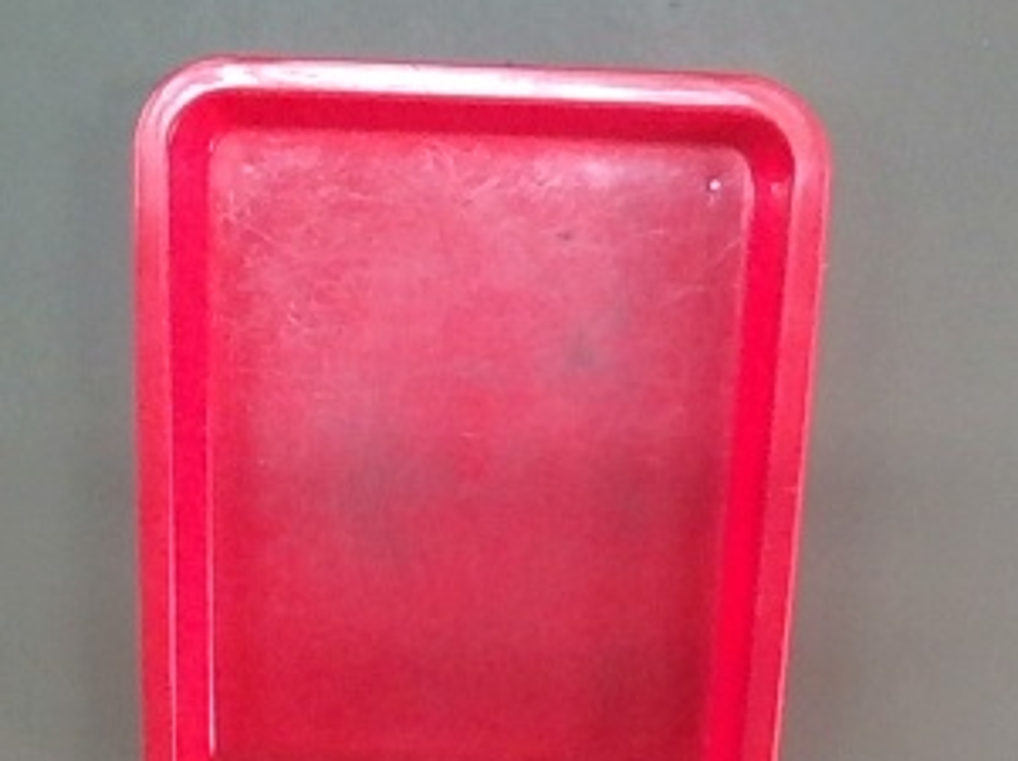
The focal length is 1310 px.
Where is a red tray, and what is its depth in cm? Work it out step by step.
Position in the image: (478, 316)
Edge pixels: (139, 461), (798, 484)
Size in pixels = sqrt((798 - 139)**2 + (484 - 461)**2) = 659 px
True size ~ 26.4 cm
Distance = focal length * true size / size in pixels = 1310 * 26.4 / 659 = 52.5 cm
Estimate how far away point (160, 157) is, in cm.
50.1
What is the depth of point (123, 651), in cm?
57.5
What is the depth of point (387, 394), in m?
0.55
